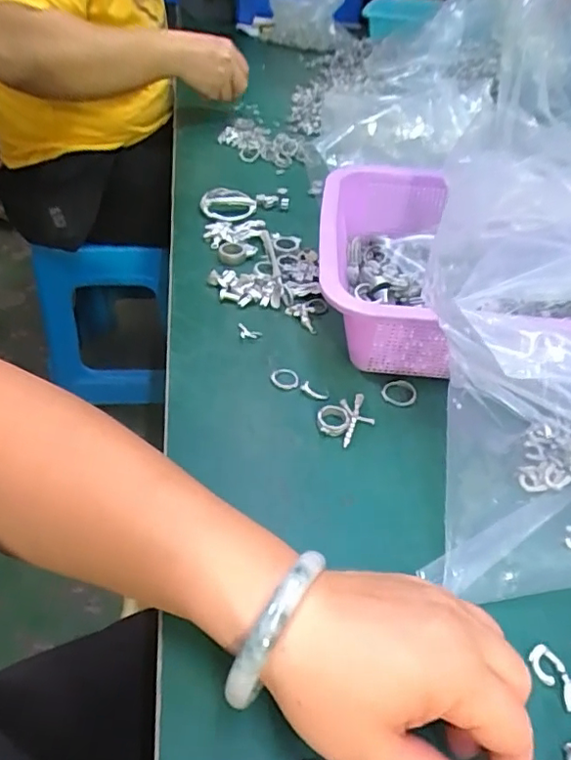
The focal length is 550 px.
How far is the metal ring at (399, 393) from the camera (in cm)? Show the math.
Edges: (380, 393), (417, 393)
Actual size ≈ 2.7 cm
Size in the image = 417 - 380 = 37 px
Depth = focal length · actual size / size in the image = 550 · 2.7 / 37 = 40.1 cm
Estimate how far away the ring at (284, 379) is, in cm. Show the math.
Edges: (270, 379), (299, 379)
Actual size ≈ 2.2 cm
Size in the image = 299 - 270 = 29 px
Depth = focal length · actual size / size in the image = 550 · 2.2 / 29 = 41.7 cm
